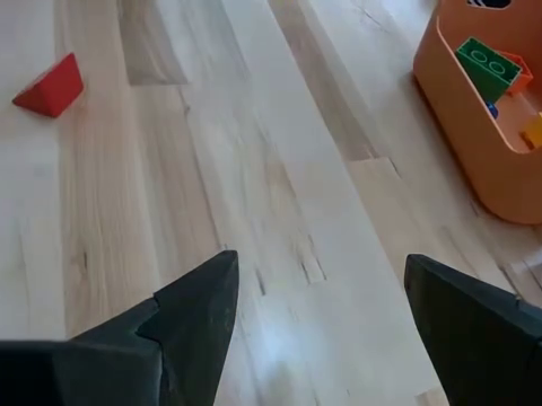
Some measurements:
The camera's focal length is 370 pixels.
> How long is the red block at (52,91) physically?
around 36 mm
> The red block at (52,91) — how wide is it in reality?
around 24 mm
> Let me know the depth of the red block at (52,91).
around 213 mm
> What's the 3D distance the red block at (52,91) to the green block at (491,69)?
around 324 mm
